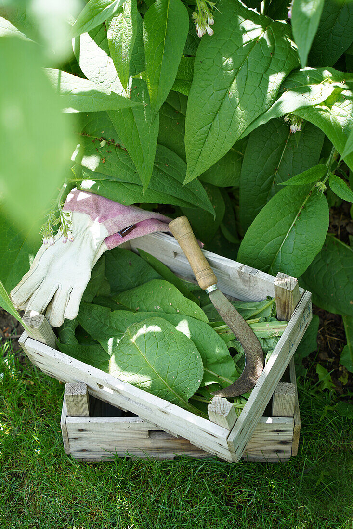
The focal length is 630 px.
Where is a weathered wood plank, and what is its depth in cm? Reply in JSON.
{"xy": [164, 444], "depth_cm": 101.6}
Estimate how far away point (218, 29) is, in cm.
84.0
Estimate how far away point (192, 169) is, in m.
0.869
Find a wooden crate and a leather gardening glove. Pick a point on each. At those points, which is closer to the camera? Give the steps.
Wooden crate: at (163, 411), depth ≈ 88.8 cm
Leather gardening glove: at (80, 254), depth ≈ 101.4 cm
Depths: 88.8 < 101.4
Answer: wooden crate
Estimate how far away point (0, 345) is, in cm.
123.9
